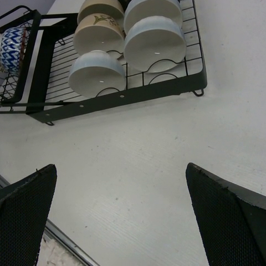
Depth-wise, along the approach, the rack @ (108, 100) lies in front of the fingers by 25.4 cm.
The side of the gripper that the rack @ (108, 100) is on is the left.
